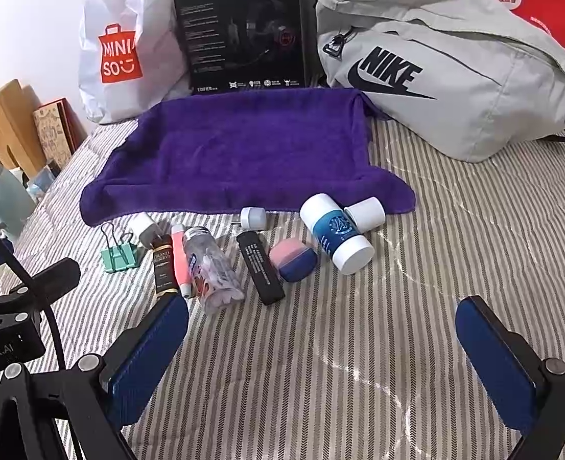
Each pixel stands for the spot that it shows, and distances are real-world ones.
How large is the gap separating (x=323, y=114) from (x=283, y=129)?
0.205ft

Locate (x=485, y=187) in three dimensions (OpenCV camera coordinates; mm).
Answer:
(237, -48, 313)

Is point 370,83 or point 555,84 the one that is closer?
point 555,84

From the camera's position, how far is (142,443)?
7.73 inches

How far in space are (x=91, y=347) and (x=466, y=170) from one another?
46.8cm

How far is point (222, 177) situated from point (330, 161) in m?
0.13

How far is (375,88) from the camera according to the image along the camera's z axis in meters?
0.38

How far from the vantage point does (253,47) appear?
1.466ft

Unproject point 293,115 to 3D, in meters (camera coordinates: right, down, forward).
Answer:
(0.014, -0.165, 0.437)

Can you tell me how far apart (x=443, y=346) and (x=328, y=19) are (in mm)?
444

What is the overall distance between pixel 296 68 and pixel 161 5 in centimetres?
25.4

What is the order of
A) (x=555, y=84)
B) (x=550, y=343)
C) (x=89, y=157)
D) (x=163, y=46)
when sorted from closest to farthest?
1. (x=550, y=343)
2. (x=555, y=84)
3. (x=163, y=46)
4. (x=89, y=157)

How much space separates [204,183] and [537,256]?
361mm

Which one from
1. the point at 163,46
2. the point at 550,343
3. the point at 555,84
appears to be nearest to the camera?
the point at 550,343

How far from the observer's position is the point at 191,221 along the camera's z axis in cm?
34.3

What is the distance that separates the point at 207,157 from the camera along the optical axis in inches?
15.93

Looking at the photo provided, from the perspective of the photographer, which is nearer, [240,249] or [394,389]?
[394,389]

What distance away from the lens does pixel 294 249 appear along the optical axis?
28.0 cm

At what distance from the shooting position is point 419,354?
21.8 cm

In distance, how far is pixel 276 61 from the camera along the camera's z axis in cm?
46.2

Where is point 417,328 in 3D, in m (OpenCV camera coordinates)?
(0.107, 0.083, 0.232)

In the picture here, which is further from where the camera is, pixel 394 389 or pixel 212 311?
pixel 212 311

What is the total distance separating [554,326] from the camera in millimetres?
198
